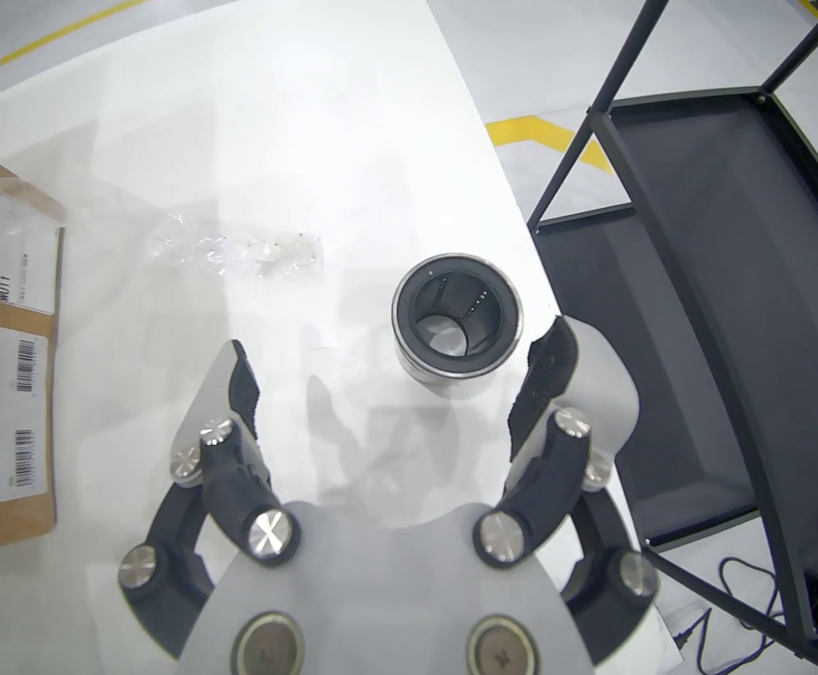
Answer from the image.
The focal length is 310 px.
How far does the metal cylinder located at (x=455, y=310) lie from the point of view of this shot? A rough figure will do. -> about 7 inches
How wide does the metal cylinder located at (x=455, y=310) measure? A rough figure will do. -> about 2 inches
